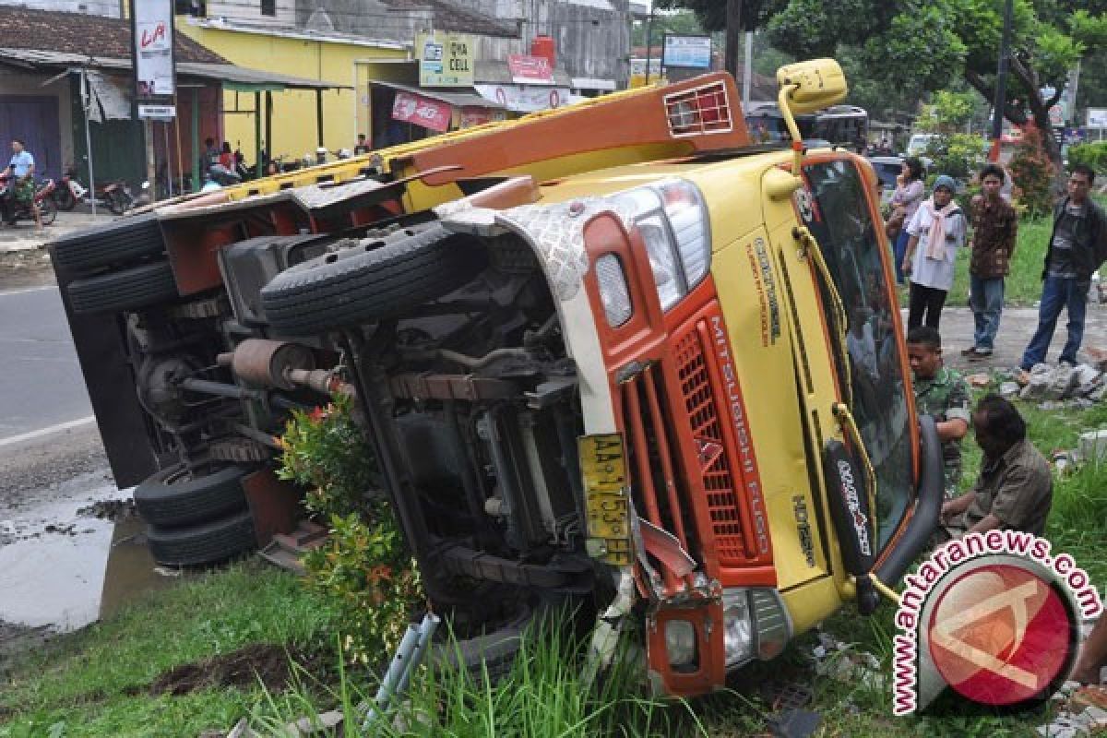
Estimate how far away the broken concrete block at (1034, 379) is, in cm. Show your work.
Opposite edges: (1037, 364), (1037, 399)
Real size ≈ 25.2 cm
Apparent size = 399 - 364 = 35 px
Focal length ≈ 1250 px
Depth = focal length * real size / apparent size = 1250 * 25.2 / 35 = 900.0 cm
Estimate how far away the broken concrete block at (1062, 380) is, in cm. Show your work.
Opposite edges: (1064, 364), (1064, 399)
Real size ≈ 24.8 cm
Apparent size = 399 - 364 = 35 px
Depth = focal length * real size / apparent size = 1250 * 24.8 / 35 = 885.7 cm
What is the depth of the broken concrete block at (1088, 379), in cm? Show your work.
Opposite edges: (1087, 364), (1087, 399)
Real size ≈ 24.6 cm
Apparent size = 399 - 364 = 35 px
Depth = focal length * real size / apparent size = 1250 * 24.6 / 35 = 878.6 cm
